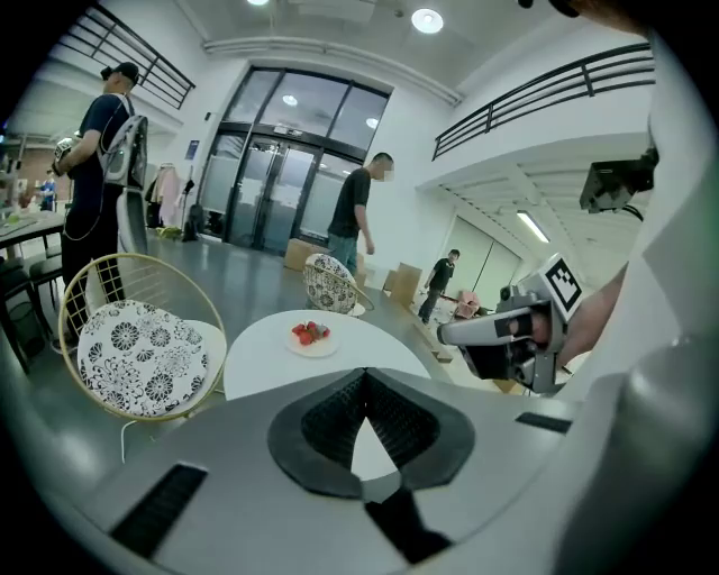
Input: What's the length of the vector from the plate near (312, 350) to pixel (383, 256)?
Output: Looks like 10.8 ft.
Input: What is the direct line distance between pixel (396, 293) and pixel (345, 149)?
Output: I get 10.4 ft.
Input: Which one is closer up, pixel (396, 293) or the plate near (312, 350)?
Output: The plate near (312, 350), it seems.
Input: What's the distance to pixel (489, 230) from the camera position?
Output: That's 12.4 ft.
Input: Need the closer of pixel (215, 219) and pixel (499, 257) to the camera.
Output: Closer: pixel (215, 219)
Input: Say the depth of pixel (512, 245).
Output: I'd say 13.3 ft.
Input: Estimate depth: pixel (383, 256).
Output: 11.5 ft, roughly.
